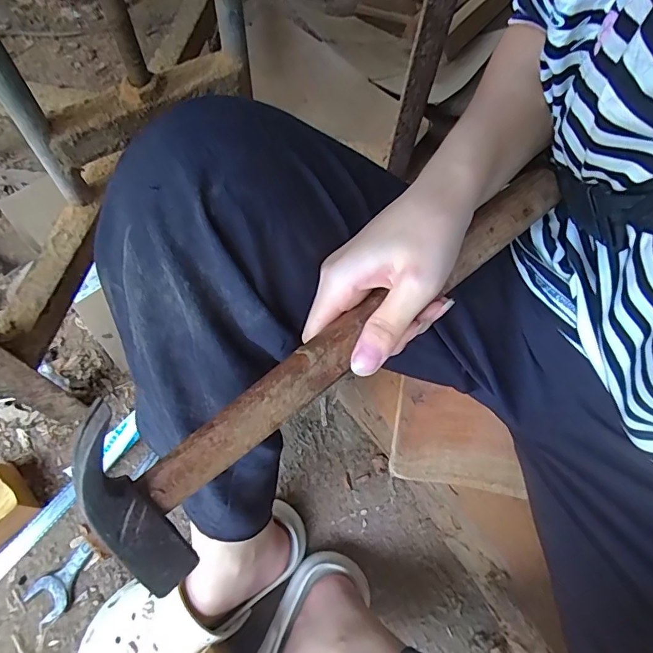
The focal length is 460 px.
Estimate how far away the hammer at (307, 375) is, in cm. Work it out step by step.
Opposite edges: (547, 169), (138, 581)
Actual span across the line of sight ≈ 33.9 cm
Span in the image = sqrt((547 - 138)^2 + (581 - 169)^2) = 581 px
Distance = focal length * actual span / span in the image = 460 * 33.9 / 581 = 26.8 cm
